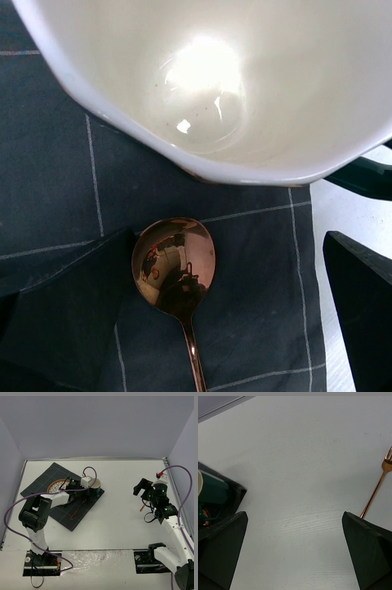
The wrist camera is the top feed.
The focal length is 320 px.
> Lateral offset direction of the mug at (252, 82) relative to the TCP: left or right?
right
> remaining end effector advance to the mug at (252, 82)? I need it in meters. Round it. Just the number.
0.06
